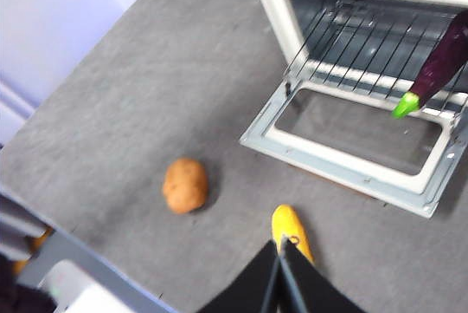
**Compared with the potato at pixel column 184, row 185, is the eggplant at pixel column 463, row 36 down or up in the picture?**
up

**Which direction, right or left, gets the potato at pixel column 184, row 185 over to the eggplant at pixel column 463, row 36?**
right

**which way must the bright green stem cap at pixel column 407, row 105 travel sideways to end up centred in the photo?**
left

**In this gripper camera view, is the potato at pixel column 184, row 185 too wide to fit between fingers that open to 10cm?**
Nope

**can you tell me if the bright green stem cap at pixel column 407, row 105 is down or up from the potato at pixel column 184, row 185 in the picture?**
up

